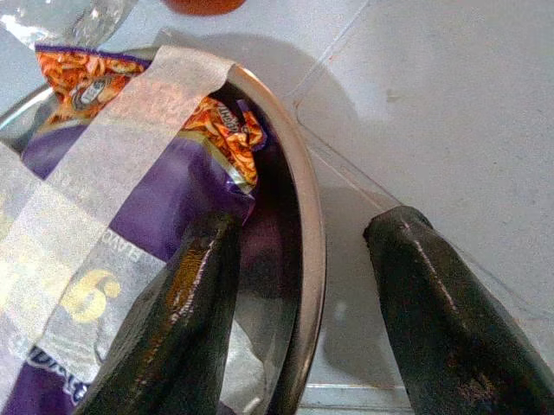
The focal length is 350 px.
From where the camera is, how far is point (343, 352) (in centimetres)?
9.3

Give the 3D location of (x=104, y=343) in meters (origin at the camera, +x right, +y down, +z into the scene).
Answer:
(-0.052, 0.043, 0.104)

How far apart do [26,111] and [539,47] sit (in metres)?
0.209

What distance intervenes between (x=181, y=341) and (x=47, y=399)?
0.232 feet

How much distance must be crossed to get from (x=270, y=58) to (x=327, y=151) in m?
0.050

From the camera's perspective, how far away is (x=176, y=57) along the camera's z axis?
0.126 meters

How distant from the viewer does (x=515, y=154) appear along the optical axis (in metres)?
0.102

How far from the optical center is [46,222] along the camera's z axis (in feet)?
0.359

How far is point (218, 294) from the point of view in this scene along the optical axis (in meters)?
0.076

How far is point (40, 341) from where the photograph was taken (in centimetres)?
9.8

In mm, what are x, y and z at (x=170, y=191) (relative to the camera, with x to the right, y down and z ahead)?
(-30, -3, 98)

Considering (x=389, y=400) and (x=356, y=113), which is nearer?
(x=389, y=400)

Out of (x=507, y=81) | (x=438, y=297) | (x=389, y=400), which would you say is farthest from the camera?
(x=507, y=81)

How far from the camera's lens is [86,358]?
0.101m

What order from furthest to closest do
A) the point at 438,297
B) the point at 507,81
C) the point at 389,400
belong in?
the point at 507,81 → the point at 389,400 → the point at 438,297

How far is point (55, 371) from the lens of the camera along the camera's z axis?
0.098 meters

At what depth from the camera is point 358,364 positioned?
3.56 inches

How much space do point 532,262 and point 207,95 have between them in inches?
4.16

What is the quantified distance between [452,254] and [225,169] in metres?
0.066

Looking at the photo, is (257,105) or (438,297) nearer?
(438,297)

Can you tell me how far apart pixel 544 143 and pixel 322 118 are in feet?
0.220

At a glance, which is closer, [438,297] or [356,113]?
[438,297]

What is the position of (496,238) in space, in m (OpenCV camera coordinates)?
(0.061, 0.010, 0.096)
